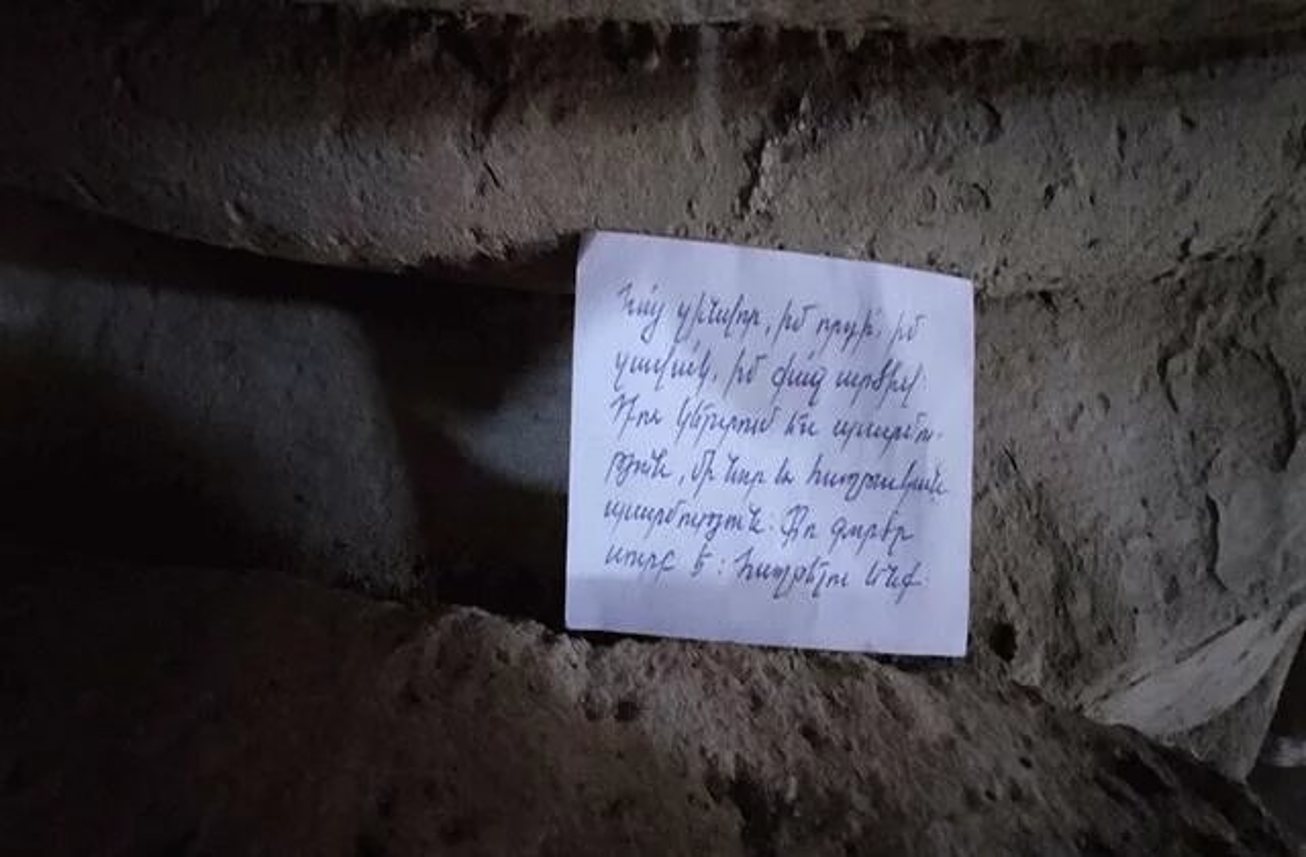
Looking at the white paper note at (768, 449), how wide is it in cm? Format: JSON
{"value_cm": 10.4}
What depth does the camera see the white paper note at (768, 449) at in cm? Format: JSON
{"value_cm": 42.0}
